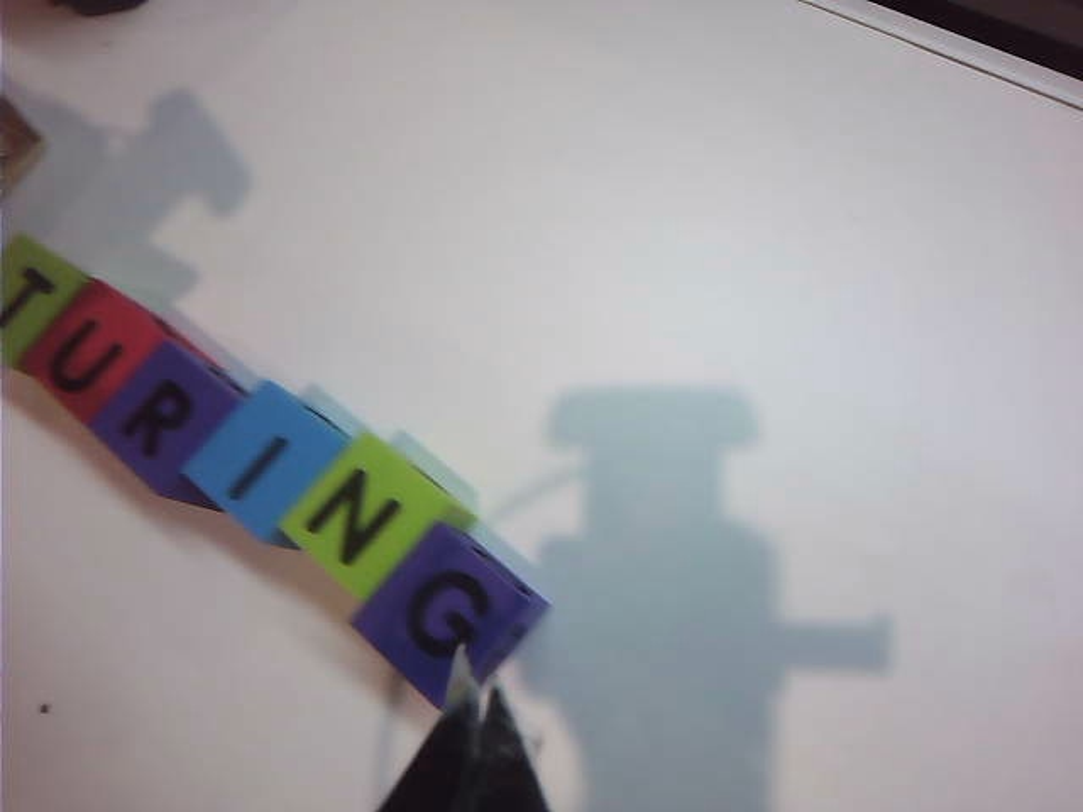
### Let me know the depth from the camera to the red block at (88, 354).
13.4 in.

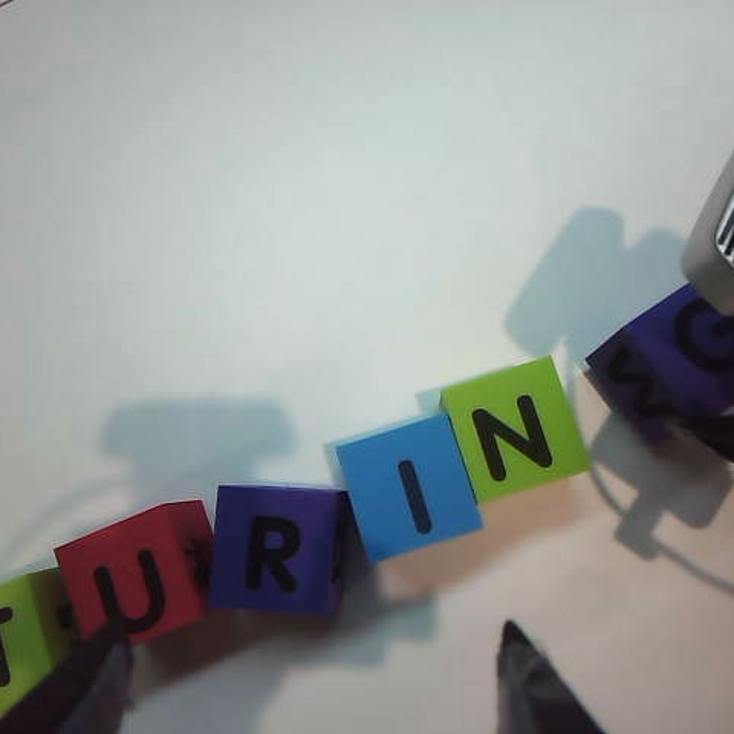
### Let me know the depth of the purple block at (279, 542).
11.4 in.

